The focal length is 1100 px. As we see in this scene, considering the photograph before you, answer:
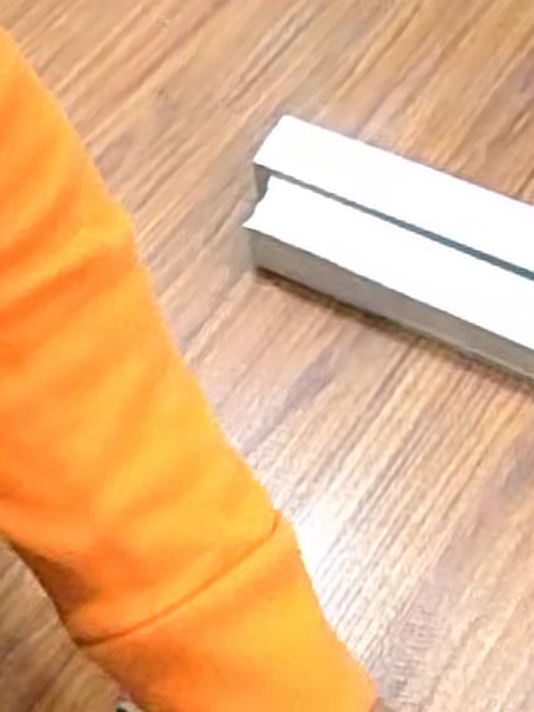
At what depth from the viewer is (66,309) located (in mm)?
276

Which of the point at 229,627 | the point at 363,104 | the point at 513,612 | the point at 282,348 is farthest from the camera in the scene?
the point at 363,104

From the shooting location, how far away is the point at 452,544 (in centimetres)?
55.9

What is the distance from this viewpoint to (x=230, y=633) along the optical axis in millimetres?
274

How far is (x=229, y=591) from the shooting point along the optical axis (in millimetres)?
275

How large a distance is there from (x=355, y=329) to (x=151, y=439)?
1.139 ft

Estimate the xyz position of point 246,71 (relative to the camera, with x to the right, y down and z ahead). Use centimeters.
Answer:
(-1.4, -18.7, 71.2)

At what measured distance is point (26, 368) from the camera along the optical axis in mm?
273

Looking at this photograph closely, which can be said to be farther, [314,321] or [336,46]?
[336,46]

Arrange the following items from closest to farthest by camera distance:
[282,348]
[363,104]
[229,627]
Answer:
[229,627], [282,348], [363,104]

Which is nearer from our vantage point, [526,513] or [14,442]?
[14,442]

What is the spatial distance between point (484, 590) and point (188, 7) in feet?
1.410

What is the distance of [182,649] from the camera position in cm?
27.7

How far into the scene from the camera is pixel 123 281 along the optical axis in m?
0.286

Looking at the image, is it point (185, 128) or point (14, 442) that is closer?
point (14, 442)

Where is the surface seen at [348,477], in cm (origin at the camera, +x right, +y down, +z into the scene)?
(4.3, 6.3, 58.0)

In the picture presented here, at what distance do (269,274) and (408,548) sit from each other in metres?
0.175

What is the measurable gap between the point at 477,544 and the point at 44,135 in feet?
1.168

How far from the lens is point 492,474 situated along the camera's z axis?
1.880ft

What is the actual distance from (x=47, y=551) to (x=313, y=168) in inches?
15.13

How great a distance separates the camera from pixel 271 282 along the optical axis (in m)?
0.633

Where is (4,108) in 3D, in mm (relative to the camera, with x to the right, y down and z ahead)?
(-65, -61, 271)

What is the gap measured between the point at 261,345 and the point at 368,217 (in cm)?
9.3
